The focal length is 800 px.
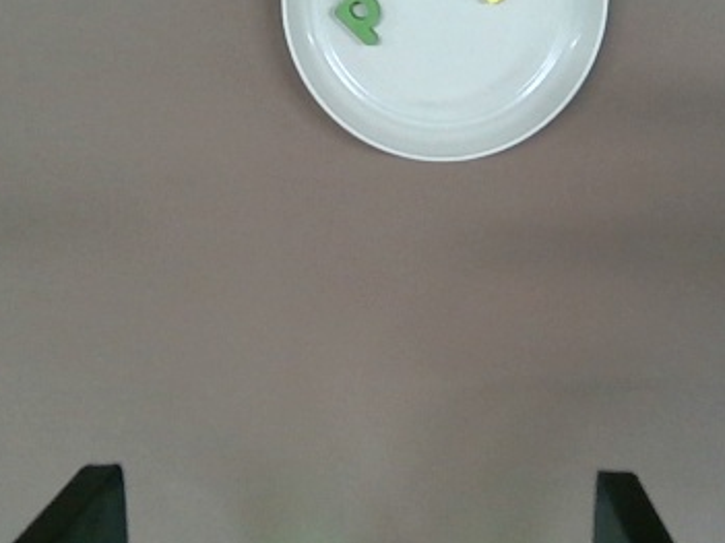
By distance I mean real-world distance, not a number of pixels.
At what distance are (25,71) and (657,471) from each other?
553mm

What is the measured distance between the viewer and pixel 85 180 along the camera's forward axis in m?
0.554

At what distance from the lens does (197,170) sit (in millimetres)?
547

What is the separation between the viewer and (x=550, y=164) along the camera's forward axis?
21.03 inches

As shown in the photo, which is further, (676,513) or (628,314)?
(676,513)

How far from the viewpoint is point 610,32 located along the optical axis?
49.4cm

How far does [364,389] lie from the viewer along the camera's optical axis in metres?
0.617

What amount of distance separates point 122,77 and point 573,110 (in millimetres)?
296

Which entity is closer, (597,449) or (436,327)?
(436,327)

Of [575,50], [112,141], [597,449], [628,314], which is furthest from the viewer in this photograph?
[597,449]

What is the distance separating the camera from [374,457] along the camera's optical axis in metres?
0.645

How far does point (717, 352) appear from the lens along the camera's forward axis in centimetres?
59.2

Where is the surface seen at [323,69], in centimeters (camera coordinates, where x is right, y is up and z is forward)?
(-2.5, 12.8, 50.0)

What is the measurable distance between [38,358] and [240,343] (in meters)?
0.151

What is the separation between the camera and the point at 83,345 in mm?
612

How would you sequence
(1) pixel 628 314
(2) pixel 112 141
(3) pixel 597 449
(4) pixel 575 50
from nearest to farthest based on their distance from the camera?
(4) pixel 575 50 → (2) pixel 112 141 → (1) pixel 628 314 → (3) pixel 597 449

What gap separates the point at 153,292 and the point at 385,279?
166 millimetres

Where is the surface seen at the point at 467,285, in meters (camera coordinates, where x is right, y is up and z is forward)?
(0.076, -0.010, 0.576)

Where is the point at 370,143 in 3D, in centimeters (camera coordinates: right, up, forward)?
(0.6, 8.3, 51.2)

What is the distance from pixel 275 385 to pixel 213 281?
0.095 meters

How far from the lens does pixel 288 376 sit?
2.020 feet

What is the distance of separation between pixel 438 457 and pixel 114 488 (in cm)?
51.2

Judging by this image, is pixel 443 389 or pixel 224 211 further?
pixel 443 389
